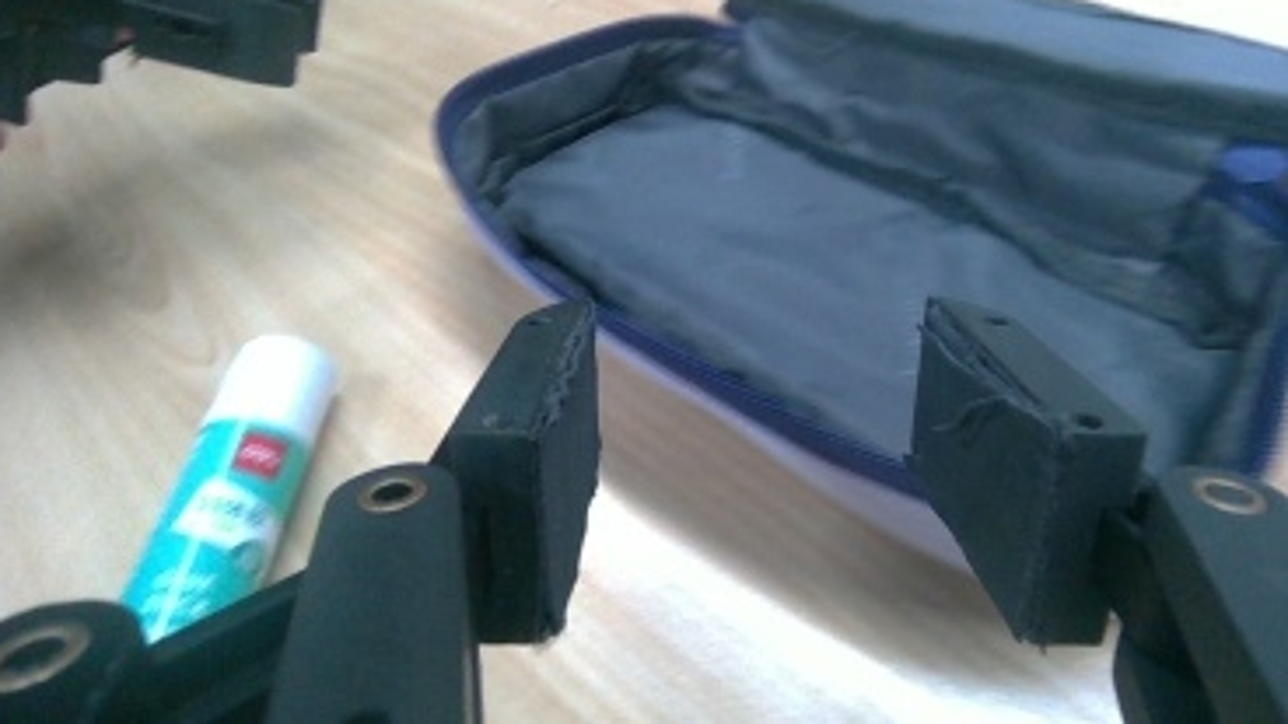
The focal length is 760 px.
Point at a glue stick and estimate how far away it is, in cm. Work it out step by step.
Position in the image: (215, 540)
Opposite edges: (184, 471), (286, 517)
Size in pixels = sqrt((286 - 184)^2 + (517 - 471)^2) = 112 px
True size: about 2.4 cm
Depth = focal length * true size / size in pixels = 760 * 2.4 / 112 = 16.3 cm
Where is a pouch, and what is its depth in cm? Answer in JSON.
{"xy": [827, 159], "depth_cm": 24.2}
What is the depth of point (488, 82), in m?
0.229
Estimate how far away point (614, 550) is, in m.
0.172
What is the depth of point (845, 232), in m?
0.223
